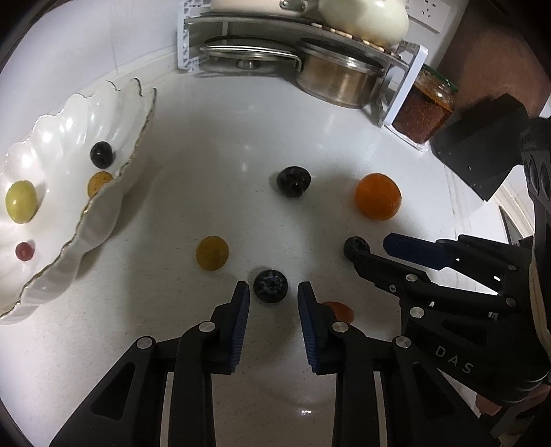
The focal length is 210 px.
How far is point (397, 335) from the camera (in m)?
0.136
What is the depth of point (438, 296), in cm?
7.3
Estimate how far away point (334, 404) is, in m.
0.106
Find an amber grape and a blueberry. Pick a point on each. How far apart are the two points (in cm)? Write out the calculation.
Amber grape: at (212, 253), depth ≈ 13.2 cm
Blueberry: at (270, 285), depth ≈ 13.0 cm
Difference in the image plane ≈ 4.3 cm
Depth difference = 13.2 - 13.0 = 0.2 cm
Distance = sqrt(difference in the image plane^2 + depth difference^2) = sqrt(4.3^2 + 0.2^2) = 4.3 cm
